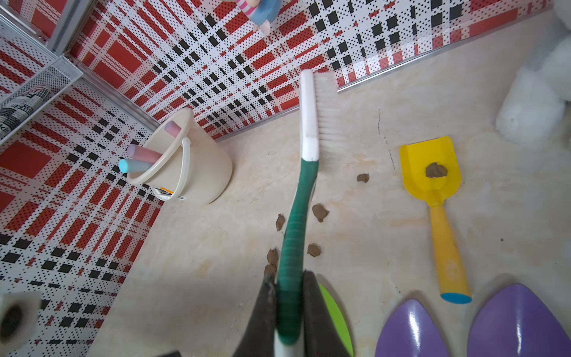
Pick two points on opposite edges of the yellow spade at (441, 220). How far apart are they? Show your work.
Actual size ≈ 20.2 cm
Endpoints: (424, 141), (459, 303)
Apparent size = sqrt((459 - 424)^2 + (303 - 141)^2) = 166 px
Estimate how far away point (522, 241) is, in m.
0.215
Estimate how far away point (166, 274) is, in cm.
51.3
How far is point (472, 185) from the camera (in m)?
0.265
